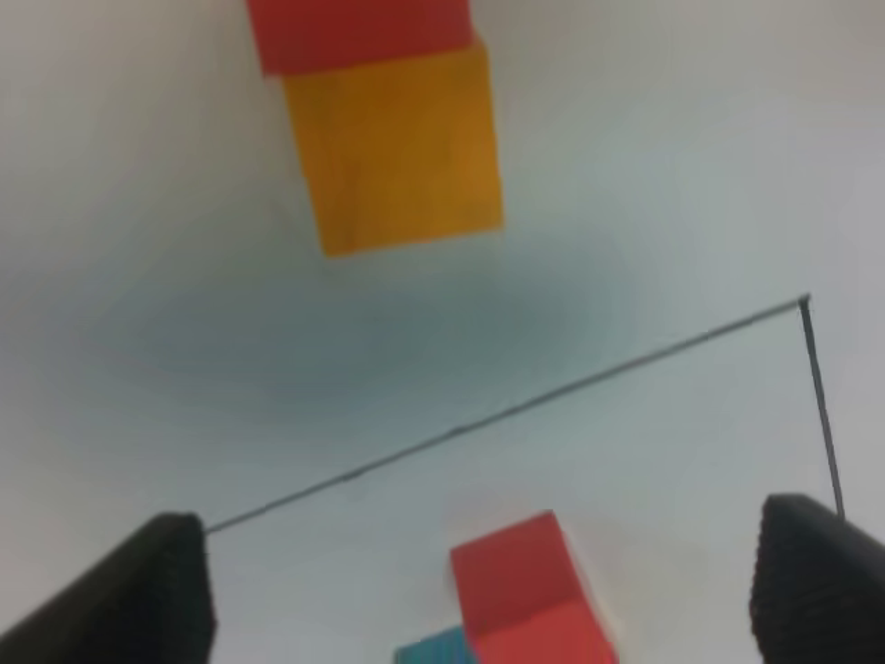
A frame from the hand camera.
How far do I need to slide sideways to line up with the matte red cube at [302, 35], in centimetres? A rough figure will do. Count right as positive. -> -3
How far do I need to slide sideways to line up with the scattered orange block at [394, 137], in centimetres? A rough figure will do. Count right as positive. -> -1
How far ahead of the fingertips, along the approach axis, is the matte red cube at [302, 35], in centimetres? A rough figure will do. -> 6
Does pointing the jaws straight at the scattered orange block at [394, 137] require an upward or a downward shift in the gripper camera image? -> up
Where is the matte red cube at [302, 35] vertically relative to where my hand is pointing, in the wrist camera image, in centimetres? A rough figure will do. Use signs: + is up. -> +6
